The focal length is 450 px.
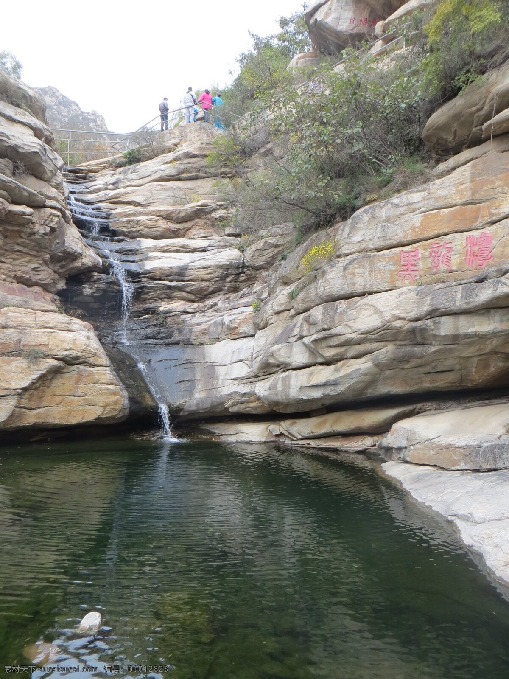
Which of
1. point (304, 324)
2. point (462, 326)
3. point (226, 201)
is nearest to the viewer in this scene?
point (462, 326)

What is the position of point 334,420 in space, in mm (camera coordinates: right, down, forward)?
(2360, 2398, 13422)

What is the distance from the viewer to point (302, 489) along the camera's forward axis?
30.5ft

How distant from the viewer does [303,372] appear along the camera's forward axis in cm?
1291

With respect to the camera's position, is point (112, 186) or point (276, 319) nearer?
point (276, 319)

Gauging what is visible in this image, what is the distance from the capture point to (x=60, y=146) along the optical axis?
28547 mm

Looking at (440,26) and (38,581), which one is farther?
(440,26)

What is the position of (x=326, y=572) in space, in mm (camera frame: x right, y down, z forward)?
(904, 2929, 5715)

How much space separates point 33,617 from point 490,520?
19.1ft

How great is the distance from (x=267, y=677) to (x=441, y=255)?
937 centimetres

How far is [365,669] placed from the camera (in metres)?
3.87

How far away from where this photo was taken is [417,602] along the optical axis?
16.2ft

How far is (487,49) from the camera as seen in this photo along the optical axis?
10.5m

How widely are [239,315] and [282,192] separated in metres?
4.44

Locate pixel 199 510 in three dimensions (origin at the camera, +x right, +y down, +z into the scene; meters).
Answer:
(-0.96, 3.02, 8.02)

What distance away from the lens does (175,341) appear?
1652cm

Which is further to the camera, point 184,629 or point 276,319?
point 276,319

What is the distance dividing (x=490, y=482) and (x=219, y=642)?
222 inches

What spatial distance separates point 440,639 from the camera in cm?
427

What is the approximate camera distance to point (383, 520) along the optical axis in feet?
24.4

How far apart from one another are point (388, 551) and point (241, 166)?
20676 millimetres

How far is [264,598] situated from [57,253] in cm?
1451

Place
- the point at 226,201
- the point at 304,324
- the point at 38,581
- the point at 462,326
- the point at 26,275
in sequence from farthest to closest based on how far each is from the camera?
the point at 226,201 > the point at 26,275 > the point at 304,324 > the point at 462,326 > the point at 38,581
